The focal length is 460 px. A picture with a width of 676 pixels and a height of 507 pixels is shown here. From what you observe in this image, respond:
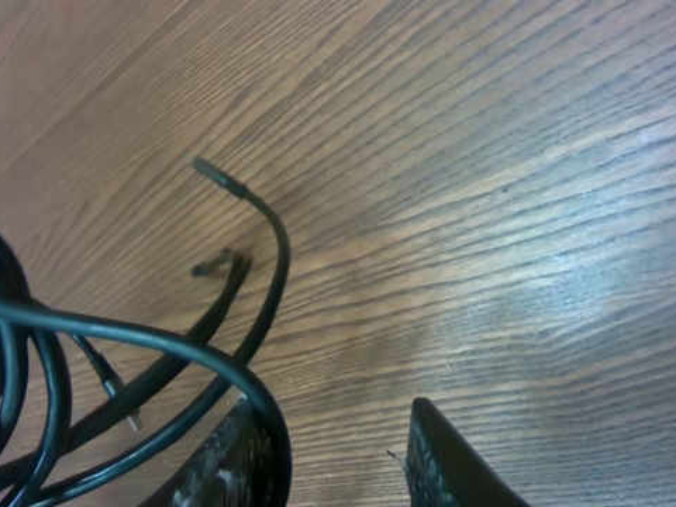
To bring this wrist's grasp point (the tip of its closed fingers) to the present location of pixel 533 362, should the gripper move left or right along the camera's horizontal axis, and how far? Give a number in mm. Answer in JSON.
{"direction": "right", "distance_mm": 81}

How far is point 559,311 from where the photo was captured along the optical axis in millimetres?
189

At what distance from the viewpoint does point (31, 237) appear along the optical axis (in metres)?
0.425

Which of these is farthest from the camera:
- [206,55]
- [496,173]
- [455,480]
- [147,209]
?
[147,209]

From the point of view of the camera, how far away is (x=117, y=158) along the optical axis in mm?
363

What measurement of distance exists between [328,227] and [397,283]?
0.052 metres

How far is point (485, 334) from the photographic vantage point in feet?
0.671

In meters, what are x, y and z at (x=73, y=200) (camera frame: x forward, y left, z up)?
(0.392, 0.223, 0.045)

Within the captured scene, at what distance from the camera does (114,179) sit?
1.192 ft

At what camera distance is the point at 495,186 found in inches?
8.15

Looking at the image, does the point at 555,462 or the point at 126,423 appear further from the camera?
the point at 126,423

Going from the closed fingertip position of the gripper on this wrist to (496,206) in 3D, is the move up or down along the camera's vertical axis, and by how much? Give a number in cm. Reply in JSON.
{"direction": "up", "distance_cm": 5.6}

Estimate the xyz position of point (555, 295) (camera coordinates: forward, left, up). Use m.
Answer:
(0.190, -0.092, -0.018)

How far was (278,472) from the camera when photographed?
8.6 centimetres

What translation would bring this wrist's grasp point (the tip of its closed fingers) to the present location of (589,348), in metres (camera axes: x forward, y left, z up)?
(0.087, -0.100, -0.004)

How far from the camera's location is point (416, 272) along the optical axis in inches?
8.82

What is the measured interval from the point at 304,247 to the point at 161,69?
0.193 m

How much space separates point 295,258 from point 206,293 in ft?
0.243

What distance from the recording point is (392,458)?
22.3cm

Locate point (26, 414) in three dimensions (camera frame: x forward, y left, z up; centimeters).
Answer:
(40.5, 27.2, -14.1)

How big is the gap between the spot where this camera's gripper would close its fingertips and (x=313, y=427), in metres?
0.166

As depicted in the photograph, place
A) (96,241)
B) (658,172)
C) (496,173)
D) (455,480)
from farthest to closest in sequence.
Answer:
(96,241), (496,173), (658,172), (455,480)

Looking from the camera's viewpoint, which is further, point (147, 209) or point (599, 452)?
point (147, 209)

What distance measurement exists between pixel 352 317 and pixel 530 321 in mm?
88

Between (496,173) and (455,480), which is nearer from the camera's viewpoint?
(455,480)

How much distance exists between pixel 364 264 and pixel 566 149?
0.109 m
